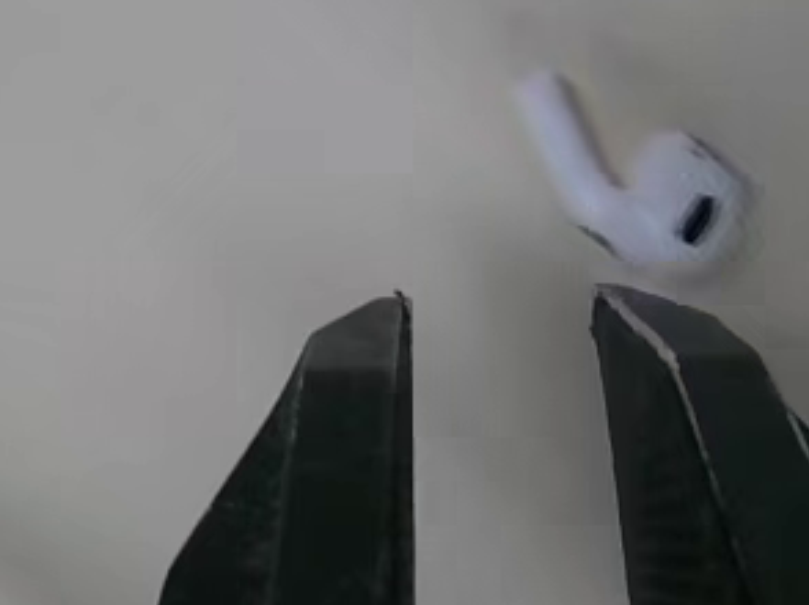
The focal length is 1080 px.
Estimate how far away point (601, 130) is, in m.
0.12
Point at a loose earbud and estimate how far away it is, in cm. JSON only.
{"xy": [642, 182], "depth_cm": 12.0}
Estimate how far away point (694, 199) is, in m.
0.12
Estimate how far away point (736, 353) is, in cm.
7.8
